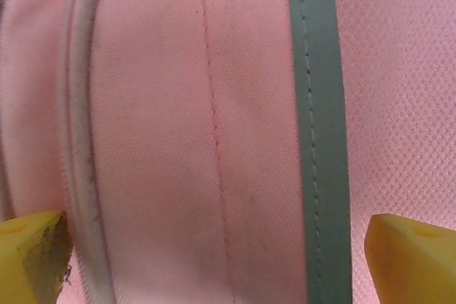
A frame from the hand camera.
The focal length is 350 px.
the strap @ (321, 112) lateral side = Right.
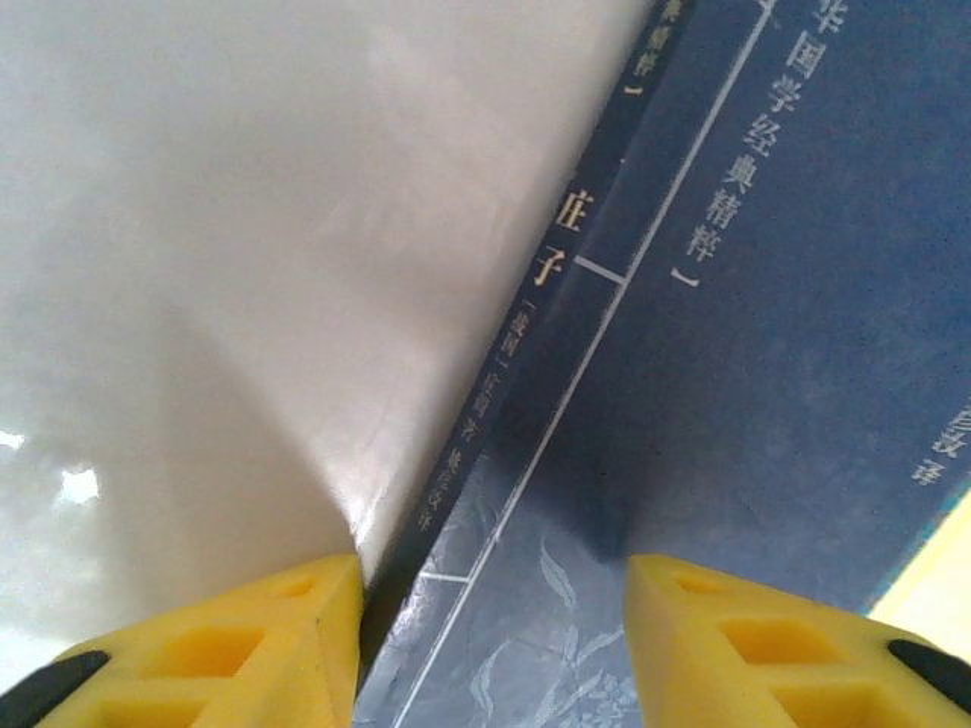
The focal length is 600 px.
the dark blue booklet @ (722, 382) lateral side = Right.
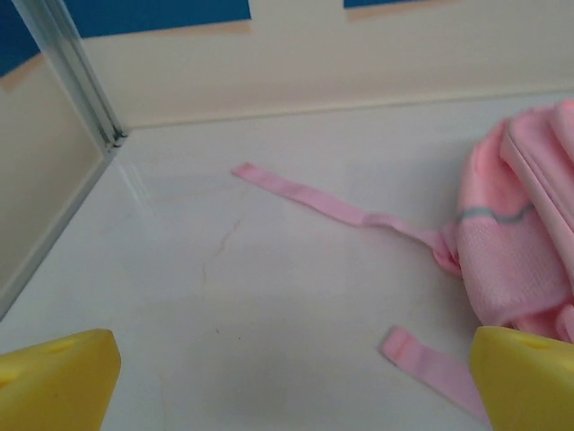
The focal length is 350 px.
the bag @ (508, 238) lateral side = Right.
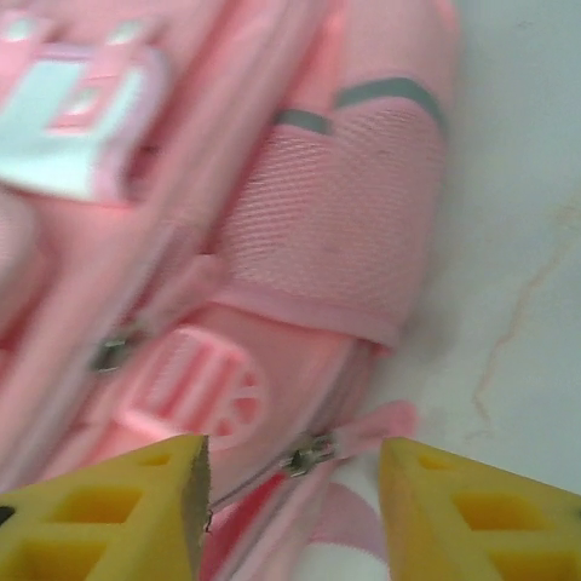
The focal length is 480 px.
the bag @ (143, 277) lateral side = Left.
